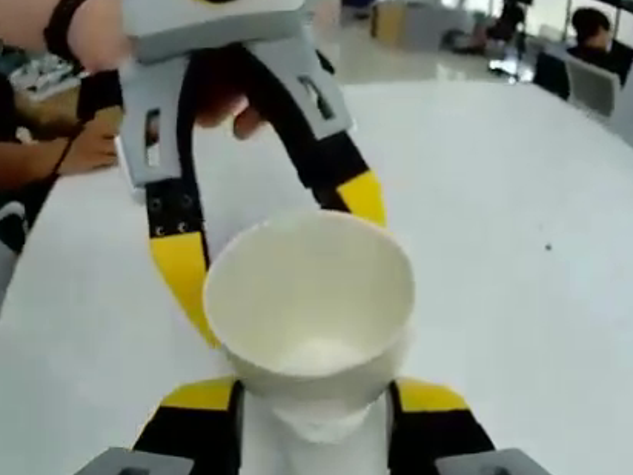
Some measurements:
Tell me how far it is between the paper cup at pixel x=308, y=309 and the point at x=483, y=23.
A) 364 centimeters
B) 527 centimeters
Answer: B
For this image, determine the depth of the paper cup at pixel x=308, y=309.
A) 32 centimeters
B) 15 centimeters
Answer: B
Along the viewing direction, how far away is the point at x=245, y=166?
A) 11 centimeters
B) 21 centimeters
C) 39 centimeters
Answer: C
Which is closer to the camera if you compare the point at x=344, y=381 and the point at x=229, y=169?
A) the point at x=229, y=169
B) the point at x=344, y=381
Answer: B
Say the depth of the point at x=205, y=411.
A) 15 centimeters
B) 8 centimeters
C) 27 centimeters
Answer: B
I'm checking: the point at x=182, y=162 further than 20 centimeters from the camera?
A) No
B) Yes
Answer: A
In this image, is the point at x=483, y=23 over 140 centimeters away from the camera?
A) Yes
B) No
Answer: A
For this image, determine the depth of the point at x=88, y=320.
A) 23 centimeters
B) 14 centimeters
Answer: A
